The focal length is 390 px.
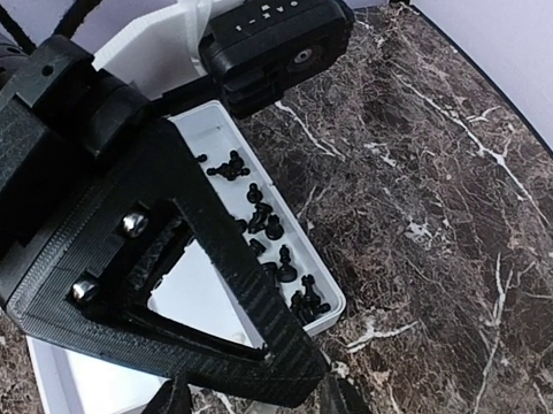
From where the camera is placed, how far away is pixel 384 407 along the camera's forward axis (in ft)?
0.98

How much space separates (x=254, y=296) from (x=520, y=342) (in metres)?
0.35

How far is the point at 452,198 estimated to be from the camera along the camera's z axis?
407 mm

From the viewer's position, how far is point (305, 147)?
1.460 feet

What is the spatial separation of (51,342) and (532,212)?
1.557ft

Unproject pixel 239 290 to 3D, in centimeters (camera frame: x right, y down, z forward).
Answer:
(-0.9, 2.1, 9.5)

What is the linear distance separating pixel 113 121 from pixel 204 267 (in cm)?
29.3

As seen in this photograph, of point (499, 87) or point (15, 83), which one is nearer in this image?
point (15, 83)

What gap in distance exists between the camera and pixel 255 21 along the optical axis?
115 mm

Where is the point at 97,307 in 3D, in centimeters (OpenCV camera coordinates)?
(-4.6, 2.6, 9.2)

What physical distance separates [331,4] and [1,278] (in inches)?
5.04

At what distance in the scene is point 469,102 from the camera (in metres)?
0.48

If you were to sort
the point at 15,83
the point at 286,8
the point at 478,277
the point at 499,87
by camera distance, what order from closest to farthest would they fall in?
1. the point at 15,83
2. the point at 286,8
3. the point at 478,277
4. the point at 499,87

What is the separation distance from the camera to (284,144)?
448 mm

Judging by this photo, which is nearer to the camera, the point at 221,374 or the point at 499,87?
the point at 221,374

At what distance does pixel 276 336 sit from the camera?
96 mm

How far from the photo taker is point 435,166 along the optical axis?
43.1 cm

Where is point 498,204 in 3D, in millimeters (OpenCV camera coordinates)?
(253, -2, 402)

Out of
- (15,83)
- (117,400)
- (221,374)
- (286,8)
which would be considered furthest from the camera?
(117,400)

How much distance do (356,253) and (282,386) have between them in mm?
291

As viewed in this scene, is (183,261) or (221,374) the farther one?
(183,261)

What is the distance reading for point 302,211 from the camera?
40.2 centimetres

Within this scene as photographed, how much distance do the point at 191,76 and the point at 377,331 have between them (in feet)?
0.94
